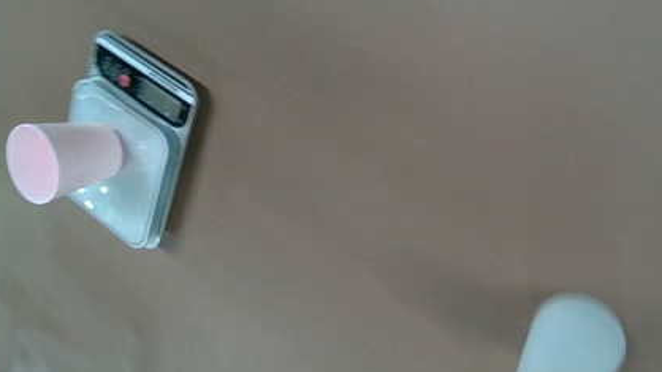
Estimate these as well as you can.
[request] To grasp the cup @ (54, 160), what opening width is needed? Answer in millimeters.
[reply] My estimate is 66 millimeters.
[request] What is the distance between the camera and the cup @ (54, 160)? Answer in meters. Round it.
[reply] It's about 0.55 meters away.
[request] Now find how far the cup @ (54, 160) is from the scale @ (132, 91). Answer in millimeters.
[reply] ~112 millimeters
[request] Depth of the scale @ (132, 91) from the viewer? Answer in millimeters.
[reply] Roughly 623 millimeters.
